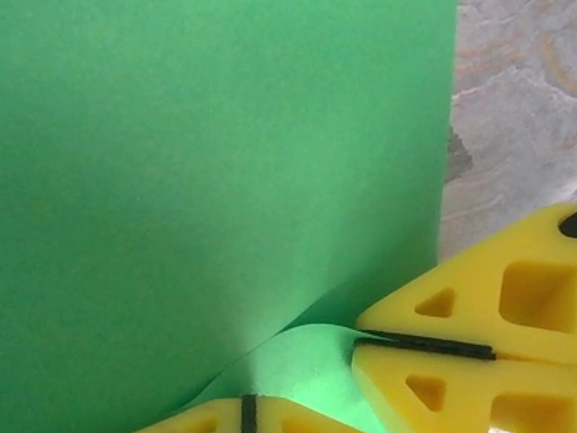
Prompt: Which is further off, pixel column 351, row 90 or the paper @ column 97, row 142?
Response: pixel column 351, row 90

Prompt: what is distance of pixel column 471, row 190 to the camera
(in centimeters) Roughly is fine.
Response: ~12cm

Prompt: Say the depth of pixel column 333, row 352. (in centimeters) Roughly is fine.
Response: ~10cm

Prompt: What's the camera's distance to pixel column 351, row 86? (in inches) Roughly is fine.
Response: ~3in

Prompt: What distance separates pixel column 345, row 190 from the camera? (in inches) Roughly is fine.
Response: ~4in

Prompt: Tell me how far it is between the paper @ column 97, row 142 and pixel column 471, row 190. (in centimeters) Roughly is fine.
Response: ~8cm

